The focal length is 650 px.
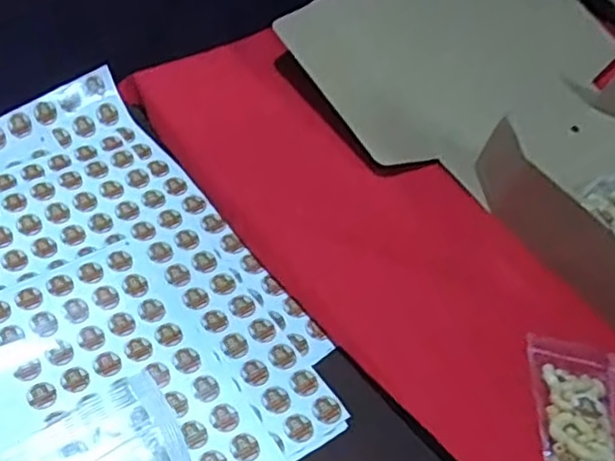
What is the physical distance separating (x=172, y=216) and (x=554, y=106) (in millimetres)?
550

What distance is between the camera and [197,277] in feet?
2.553

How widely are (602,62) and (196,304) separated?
0.747 meters

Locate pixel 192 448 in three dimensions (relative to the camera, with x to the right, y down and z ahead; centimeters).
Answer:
(-11.9, 22.5, 64.2)

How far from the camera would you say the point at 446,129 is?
96.6 cm

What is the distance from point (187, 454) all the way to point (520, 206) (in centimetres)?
49.7

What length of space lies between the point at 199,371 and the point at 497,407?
1.041 ft

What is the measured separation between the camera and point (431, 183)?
0.883 metres

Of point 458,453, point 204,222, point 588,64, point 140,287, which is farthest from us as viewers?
point 588,64

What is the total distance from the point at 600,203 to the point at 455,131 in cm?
19.8

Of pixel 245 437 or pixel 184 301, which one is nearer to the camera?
pixel 245 437

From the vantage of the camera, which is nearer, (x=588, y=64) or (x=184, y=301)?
(x=184, y=301)

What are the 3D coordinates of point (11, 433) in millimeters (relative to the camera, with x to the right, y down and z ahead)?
(-302, 205, 604)

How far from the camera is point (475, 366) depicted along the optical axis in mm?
749

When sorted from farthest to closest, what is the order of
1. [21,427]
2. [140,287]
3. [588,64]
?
[588,64] → [140,287] → [21,427]

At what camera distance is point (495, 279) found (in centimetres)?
82.6

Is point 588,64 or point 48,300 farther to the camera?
point 588,64

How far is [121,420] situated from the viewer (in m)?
0.641

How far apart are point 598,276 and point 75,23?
70.4 centimetres

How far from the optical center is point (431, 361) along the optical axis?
74.8cm

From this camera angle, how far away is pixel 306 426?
2.257 ft

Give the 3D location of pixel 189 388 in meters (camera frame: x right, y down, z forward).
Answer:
(-0.128, 0.170, 0.682)

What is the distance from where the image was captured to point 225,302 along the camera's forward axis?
762mm
